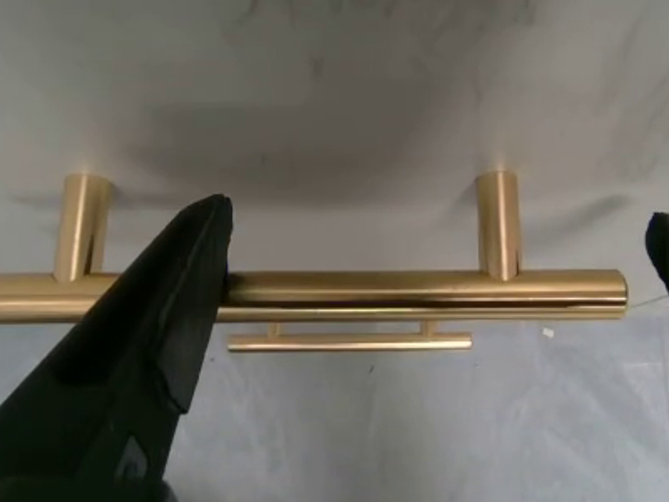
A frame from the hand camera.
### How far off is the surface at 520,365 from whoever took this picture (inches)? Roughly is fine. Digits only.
20

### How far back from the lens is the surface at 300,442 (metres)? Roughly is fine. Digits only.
0.53

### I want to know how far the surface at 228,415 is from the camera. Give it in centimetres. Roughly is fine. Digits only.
53

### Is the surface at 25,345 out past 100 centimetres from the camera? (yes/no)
No

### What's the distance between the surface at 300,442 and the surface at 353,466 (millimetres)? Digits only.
55

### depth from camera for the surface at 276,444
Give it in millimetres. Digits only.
530

